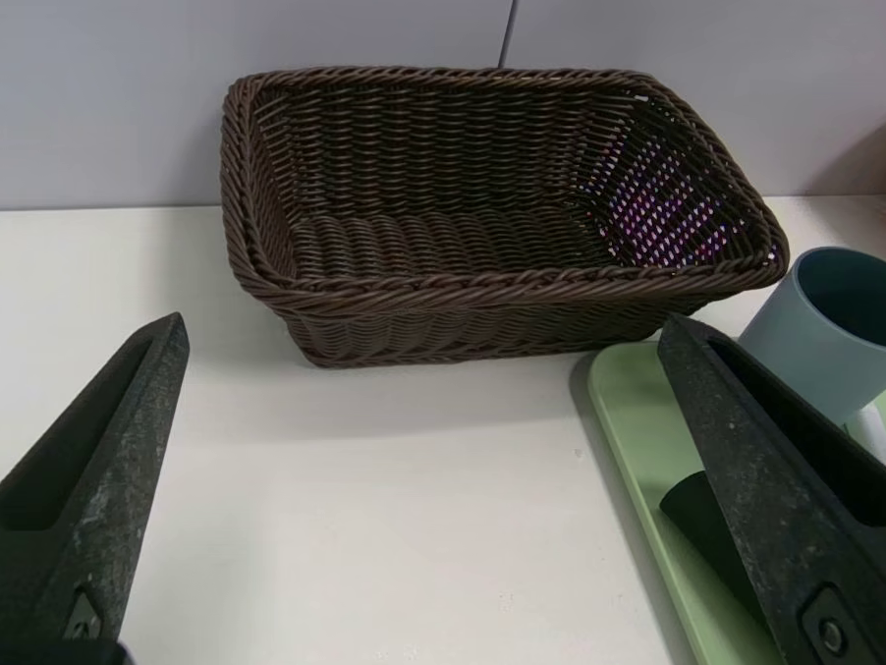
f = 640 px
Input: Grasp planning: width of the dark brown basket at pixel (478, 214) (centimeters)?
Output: Around 19.0 centimeters
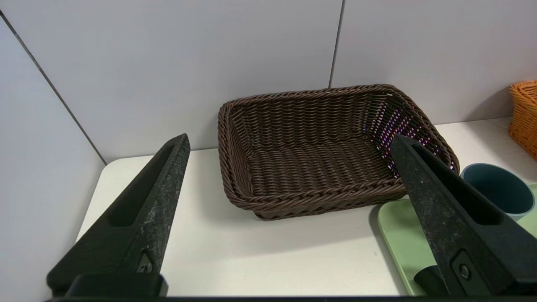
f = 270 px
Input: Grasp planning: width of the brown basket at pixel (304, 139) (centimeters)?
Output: Around 18.9 centimeters
